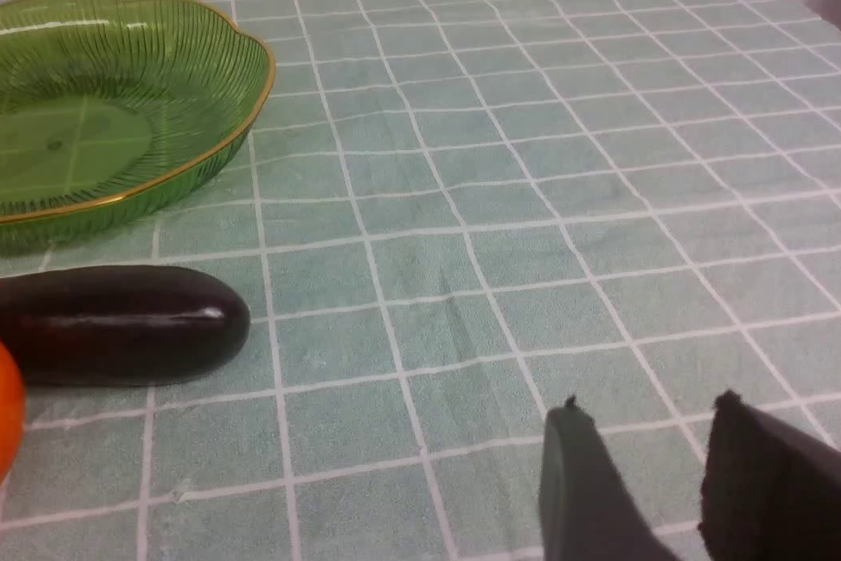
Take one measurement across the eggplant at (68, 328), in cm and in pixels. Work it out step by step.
Real size ≈ 4.3 cm
Opposite edges: (68, 270), (68, 384)
Size in pixels = 384 − 270 = 114 px
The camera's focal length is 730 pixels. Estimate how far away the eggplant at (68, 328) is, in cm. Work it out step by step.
Distance from the camera = focal length × real size / size in pixels = 730 × 4.3 / 114 = 27.5 cm
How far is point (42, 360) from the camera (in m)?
0.261
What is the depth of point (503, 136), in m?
0.423
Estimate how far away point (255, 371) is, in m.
0.288
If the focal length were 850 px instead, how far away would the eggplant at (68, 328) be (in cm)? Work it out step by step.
Distance from the camera = focal length × real size / size in pixels = 850 × 4.3 / 114 = 32.1 cm
